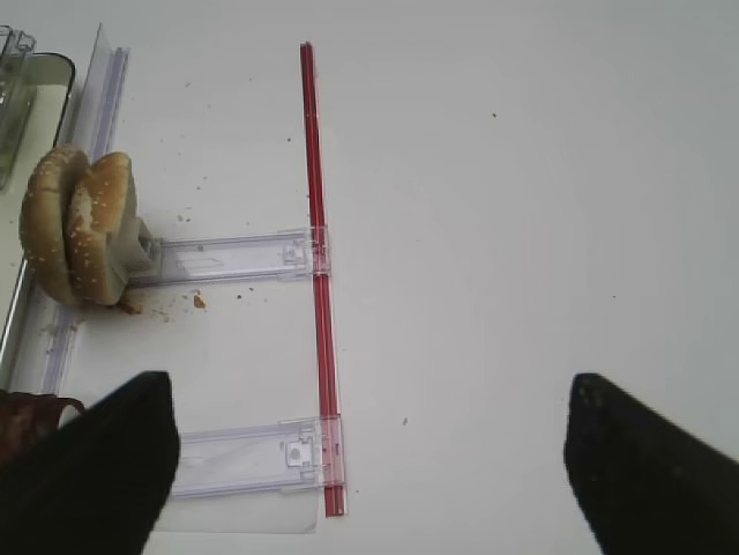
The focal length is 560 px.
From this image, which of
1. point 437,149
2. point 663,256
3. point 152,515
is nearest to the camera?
point 152,515

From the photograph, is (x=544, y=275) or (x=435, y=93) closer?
(x=544, y=275)

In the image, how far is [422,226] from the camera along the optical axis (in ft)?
1.35

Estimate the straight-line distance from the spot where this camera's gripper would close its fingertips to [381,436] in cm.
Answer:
22.1

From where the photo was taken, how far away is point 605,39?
534mm

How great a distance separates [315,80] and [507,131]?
0.17 m

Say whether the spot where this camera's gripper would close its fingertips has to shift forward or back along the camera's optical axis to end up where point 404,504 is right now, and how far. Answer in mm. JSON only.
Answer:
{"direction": "forward", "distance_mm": 190}

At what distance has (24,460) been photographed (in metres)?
0.08

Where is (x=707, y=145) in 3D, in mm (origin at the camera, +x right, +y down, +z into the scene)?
(273, -94, 464)

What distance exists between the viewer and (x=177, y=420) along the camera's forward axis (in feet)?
1.09

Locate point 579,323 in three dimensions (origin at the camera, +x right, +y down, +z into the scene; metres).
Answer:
(0.136, 0.041, 0.373)

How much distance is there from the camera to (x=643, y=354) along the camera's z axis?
0.36m

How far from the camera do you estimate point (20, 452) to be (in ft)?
0.85

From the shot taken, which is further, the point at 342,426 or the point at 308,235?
the point at 308,235

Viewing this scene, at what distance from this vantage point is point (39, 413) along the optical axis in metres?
0.27

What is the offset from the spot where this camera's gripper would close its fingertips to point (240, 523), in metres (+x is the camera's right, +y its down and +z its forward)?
(-0.070, 0.107, 0.184)

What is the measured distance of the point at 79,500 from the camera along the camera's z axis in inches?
3.29

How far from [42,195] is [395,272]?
0.21 metres

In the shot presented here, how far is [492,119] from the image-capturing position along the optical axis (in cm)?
47.4

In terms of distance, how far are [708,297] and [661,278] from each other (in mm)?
32

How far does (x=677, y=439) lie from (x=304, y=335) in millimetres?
289

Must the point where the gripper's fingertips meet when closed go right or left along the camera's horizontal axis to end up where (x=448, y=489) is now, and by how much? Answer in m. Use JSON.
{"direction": "right", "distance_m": 0.042}

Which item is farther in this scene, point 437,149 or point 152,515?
point 437,149

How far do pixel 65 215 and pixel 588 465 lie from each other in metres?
0.30

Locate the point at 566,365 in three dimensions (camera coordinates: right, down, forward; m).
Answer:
(0.122, 0.067, 0.356)

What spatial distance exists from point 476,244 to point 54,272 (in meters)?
0.27

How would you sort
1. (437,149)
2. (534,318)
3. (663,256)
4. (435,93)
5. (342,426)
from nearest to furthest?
(342,426)
(534,318)
(663,256)
(437,149)
(435,93)
